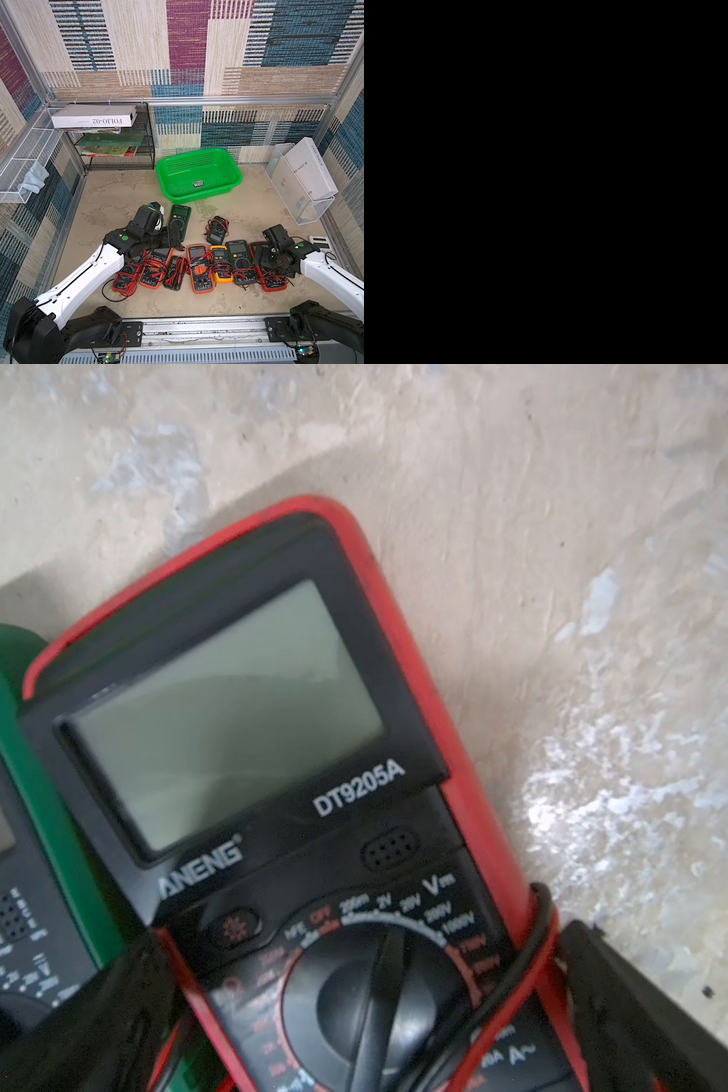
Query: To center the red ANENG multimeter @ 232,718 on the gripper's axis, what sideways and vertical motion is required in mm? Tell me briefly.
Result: About 30 mm left and 49 mm up.
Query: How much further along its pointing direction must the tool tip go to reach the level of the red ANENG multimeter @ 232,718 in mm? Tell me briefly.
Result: 18 mm in the pointing direction.
